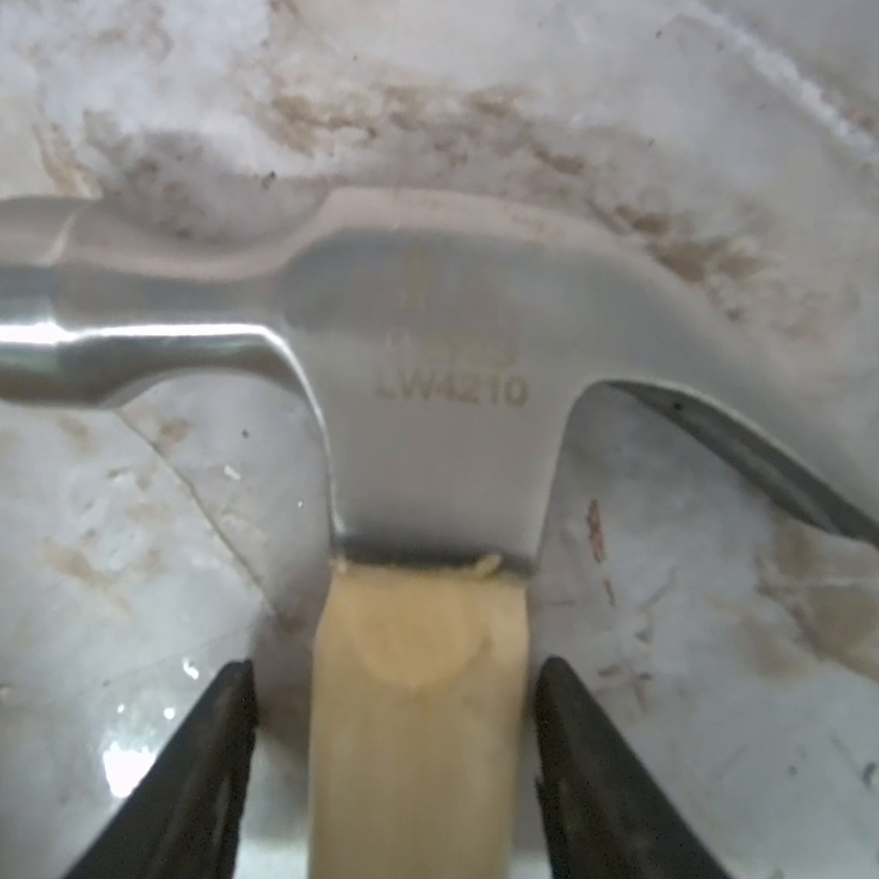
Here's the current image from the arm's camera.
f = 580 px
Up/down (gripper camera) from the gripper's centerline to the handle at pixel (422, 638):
up
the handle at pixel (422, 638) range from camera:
7.2 cm
